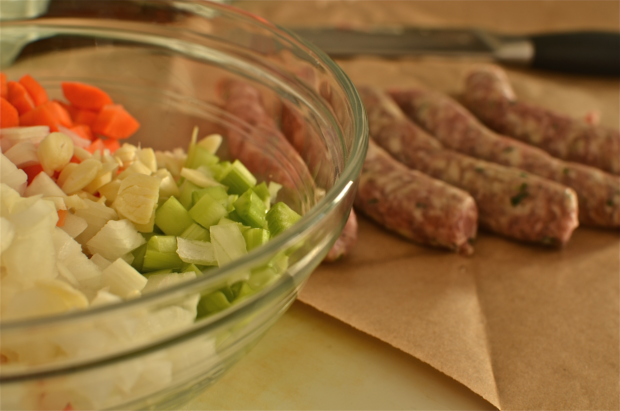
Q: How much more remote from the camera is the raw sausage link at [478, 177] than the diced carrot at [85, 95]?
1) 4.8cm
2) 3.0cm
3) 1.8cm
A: 1
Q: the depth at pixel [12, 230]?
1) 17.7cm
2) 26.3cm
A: 1
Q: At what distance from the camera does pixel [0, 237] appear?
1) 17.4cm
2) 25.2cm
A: 1
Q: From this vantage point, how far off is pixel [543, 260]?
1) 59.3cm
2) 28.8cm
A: 2
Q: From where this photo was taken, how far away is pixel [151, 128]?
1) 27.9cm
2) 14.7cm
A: 1
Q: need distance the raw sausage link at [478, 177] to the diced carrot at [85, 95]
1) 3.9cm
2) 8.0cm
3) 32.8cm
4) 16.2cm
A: 4
